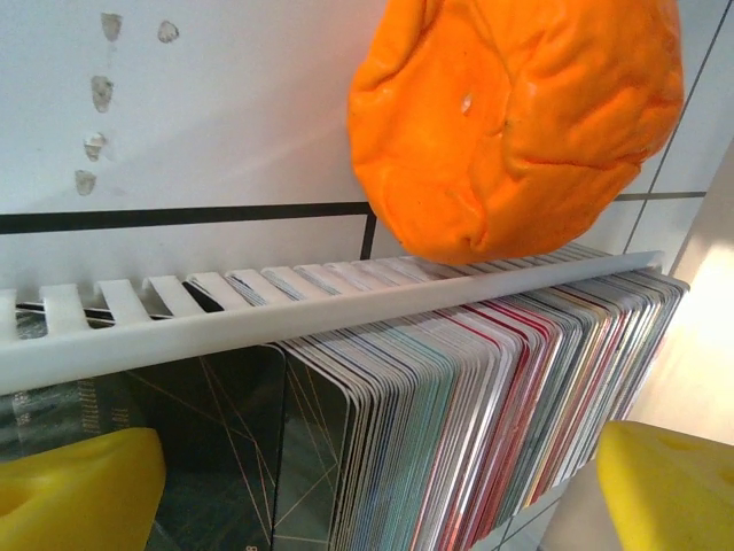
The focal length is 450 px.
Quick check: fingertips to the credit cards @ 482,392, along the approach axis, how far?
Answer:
0.5 inches from the fingertips.
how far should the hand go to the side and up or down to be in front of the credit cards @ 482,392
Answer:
Needs 1.0 inches right and 0.1 inches up to point at the credit cards @ 482,392.
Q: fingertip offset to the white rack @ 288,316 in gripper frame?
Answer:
Move the gripper 0.6 inches left, 1.2 inches up and 0.1 inches forward.
